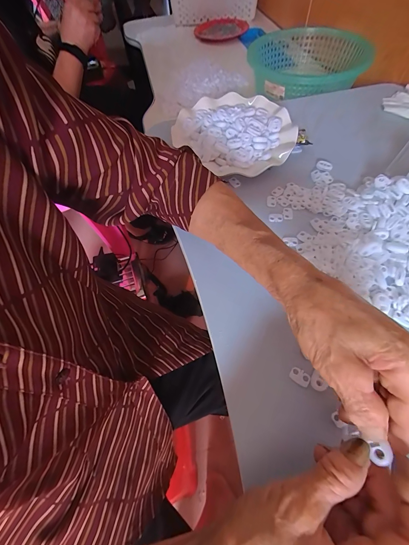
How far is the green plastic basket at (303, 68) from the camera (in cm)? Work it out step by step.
Opposite edges: (252, 69), (374, 47)
Physical size ≈ 25.6 cm
Size in the image = √((374 − 252)² + (69 − 47)²) = 124 px
Focal length ≈ 250 px
Distance = focal length × physical size ÷ size in the image = 250 × 25.6 ÷ 124 = 51.6 cm
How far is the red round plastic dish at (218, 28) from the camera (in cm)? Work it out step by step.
Opposite edges: (194, 34), (249, 25)
Physical size ≈ 17.8 cm
Size in the image = √((249 − 194)² + (34 − 25)²) = 56 px
Distance = focal length × physical size ÷ size in the image = 250 × 17.8 ÷ 56 = 79.5 cm
